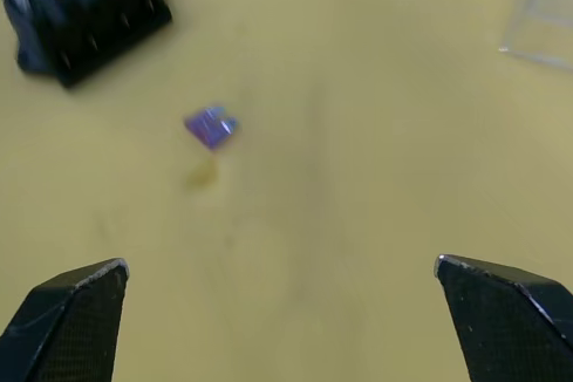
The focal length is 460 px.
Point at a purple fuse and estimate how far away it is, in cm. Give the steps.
Pixel: (212, 127)
Endpoints: (197, 137), (224, 111)
Span in the image = √((224 - 197)² + (137 - 111)²) = 37 px
True span ≈ 1.6 cm
Depth = focal length · true span / span in the image = 460 · 1.6 / 37 = 19.9 cm
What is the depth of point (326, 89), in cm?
19.1
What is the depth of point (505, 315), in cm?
7.7
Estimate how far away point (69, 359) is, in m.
0.069
